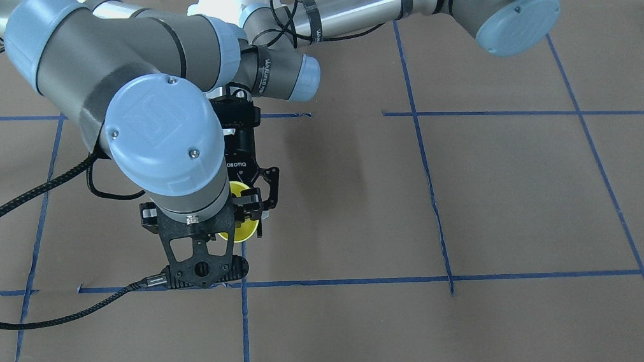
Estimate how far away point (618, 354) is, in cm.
81.2
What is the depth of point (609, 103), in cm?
106.6
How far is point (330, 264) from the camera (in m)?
0.859
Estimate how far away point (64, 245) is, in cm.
85.1
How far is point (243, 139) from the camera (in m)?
0.645
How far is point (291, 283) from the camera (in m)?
0.842
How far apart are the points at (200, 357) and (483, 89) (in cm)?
89.9
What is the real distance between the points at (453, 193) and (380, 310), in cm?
31.5
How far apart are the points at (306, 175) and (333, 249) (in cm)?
17.4
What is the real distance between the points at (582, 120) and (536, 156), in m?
0.168
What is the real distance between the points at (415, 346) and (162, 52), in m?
0.664
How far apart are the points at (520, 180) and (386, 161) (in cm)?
29.7
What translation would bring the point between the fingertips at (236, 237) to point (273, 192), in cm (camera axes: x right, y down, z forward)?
5.6, -6.7, 0.2
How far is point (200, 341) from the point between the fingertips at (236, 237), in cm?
24.4
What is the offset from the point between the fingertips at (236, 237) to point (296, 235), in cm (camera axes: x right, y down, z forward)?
10.1, -0.2, 23.4
